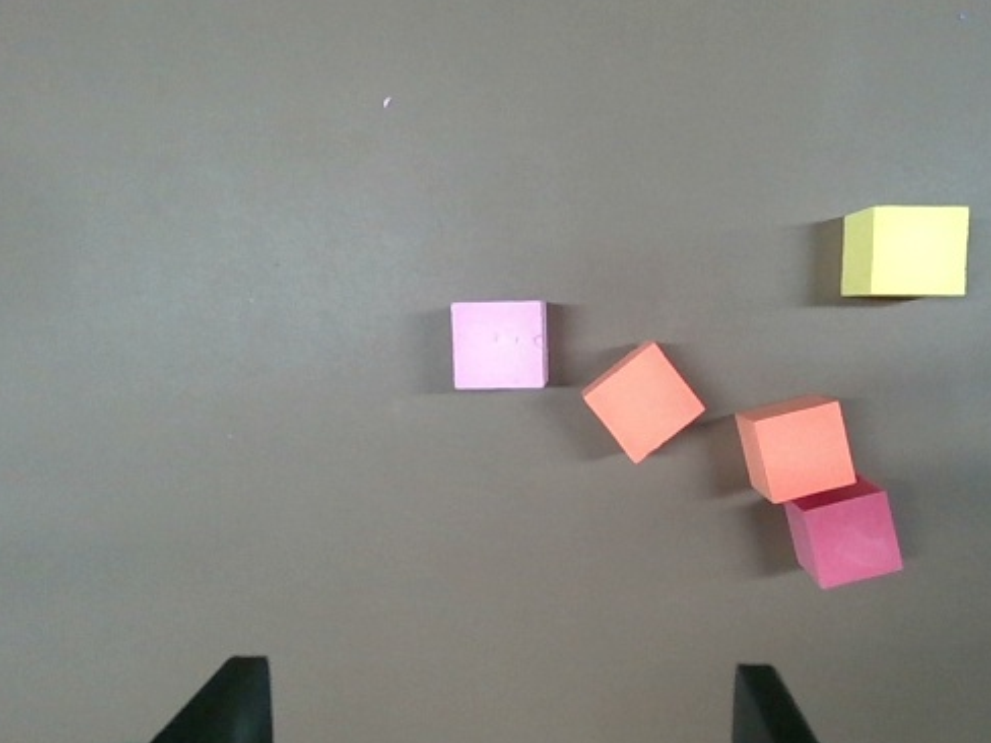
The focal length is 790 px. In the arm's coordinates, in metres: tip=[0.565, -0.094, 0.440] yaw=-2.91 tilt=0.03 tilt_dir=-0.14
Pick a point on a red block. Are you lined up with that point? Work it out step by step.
Red block: pixel (841, 532)
Where the gripper would land: (555, 443)
Gap right in the image ≈ 0.202 m
Gap up in the image ≈ -0.060 m
Image right, in the arm's axes = (cos(yaw), sin(yaw)) = (cos(-2.91), sin(-2.91)) = (-0.973, -0.230)
Image up, in the arm's axes = (-sin(yaw), cos(yaw)) = (0.230, -0.973)
Move = gap right × image right + gap up × image up = 0.202 × (-0.973, -0.230) + (-0.060) × (0.230, -0.973) = (-0.210, 0.012) m
New position = tip + move = (0.565, -0.094) + (-0.210, 0.012) = (0.355, -0.082) m
Distance to move = √((-0.210)² + 0.012²) = 0.210 m
Lined up (within 0.02 m)? 0.210 ≥ 0.02, so no
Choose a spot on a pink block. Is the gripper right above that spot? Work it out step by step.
Pink block: pixel (502, 344)
Where the gripper would land: (555, 443)
Gap right in the image ≈ -0.033 m
Gap up in the image ≈ 0.078 m
Image right, in the arm's axes = (cos(yaw), sin(yaw)) = (cos(-2.91), sin(-2.91)) = (-0.973, -0.230)
Image up, in the arm's axes = (-sin(yaw), cos(yaw)) = (0.230, -0.973)
Move = gap right × image right + gap up × image up = -0.033 × (-0.973, -0.230) + 0.078 × (0.230, -0.973) = (0.050, -0.068) m
New position = tip + move = (0.565, -0.094) + (0.050, -0.068) = (0.615, -0.162) m
Distance to move = √(0.050² + (-0.068)²) = 0.084 m
Lined up (within 0.02 m)? 0.084 ≥ 0.02, so no
